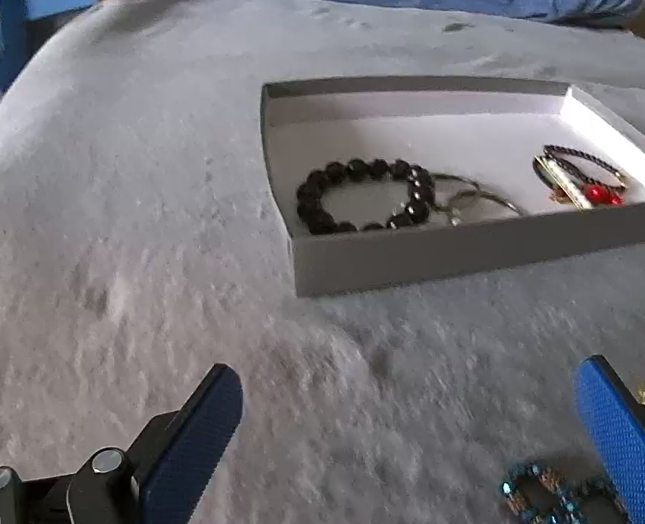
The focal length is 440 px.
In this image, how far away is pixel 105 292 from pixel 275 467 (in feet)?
0.419

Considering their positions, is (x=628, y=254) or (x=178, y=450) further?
(x=628, y=254)

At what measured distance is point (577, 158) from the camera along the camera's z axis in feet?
1.037

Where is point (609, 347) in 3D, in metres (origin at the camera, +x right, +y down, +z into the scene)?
(0.137, 0.043, 0.180)

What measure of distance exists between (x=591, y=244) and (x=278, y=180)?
7.78 inches

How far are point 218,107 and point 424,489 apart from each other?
0.341 meters

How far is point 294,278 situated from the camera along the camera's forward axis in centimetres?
19.8

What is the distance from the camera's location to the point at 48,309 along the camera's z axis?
0.653ft

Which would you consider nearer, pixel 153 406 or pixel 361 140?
pixel 153 406

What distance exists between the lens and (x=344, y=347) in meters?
0.189

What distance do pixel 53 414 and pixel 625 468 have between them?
0.655 ft

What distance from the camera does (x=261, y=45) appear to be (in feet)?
1.701

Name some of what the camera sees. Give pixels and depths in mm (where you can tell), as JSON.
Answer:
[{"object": "blue bead bracelet", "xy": [562, 505]}, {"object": "grey blanket", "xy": [122, 274], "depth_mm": 221}, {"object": "black bead bracelet", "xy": [367, 195]}, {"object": "grey tray", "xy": [483, 242], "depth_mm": 204}]

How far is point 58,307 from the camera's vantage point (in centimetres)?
20.1

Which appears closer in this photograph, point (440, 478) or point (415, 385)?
point (440, 478)

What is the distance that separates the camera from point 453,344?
0.616 ft

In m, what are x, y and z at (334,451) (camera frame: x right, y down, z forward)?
(0.002, 0.069, 0.153)

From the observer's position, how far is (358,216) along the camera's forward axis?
0.254 meters
